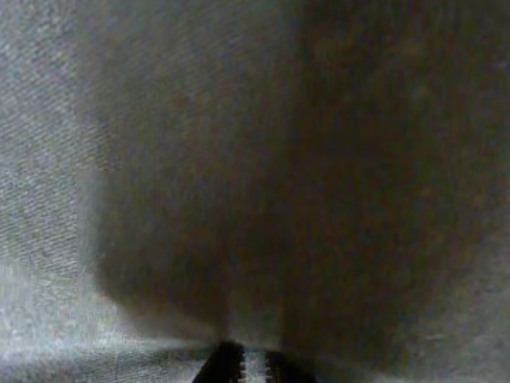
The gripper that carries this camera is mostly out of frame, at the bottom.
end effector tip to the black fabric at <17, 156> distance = 6.0 cm
